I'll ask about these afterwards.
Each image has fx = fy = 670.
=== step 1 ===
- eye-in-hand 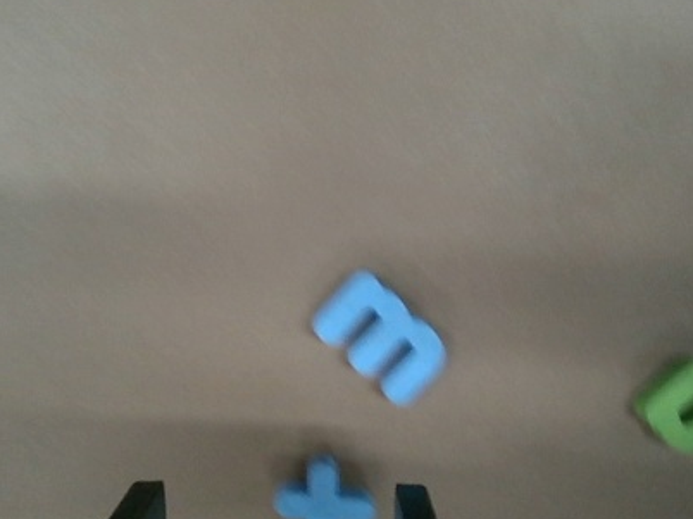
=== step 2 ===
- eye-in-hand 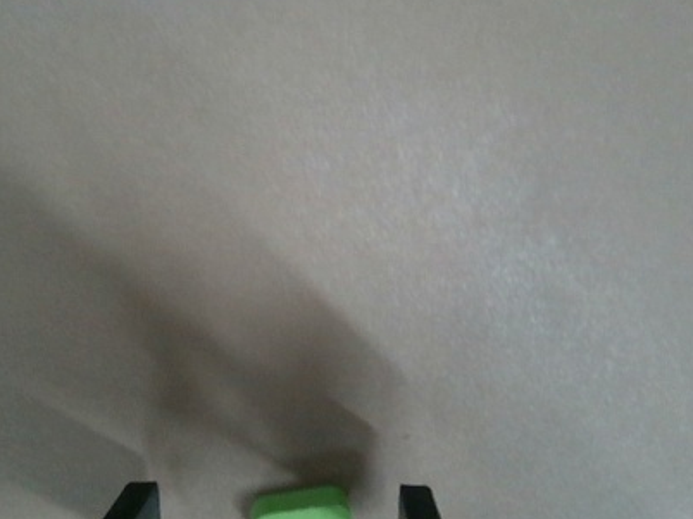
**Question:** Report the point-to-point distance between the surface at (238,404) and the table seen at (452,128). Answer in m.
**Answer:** 0.078 m.

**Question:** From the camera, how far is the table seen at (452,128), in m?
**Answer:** 0.147 m.

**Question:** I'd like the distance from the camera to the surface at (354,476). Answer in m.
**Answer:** 0.163 m.

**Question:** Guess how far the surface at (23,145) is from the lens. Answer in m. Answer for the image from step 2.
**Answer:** 0.131 m.

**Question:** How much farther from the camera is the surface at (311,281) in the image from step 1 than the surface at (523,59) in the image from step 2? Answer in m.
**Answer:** 0.052 m.

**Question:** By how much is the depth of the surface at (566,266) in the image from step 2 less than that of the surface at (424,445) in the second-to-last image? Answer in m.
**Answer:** 0.045 m.

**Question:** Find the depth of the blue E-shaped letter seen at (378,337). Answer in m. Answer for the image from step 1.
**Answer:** 0.192 m.

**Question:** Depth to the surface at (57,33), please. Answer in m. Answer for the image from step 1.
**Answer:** 0.187 m.

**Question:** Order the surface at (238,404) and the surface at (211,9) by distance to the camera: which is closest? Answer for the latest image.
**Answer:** The surface at (211,9).

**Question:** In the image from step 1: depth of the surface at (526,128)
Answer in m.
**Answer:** 0.197 m.

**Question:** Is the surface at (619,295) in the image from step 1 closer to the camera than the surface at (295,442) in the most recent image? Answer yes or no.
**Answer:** No.

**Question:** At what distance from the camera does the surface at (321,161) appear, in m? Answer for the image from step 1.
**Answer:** 0.195 m.

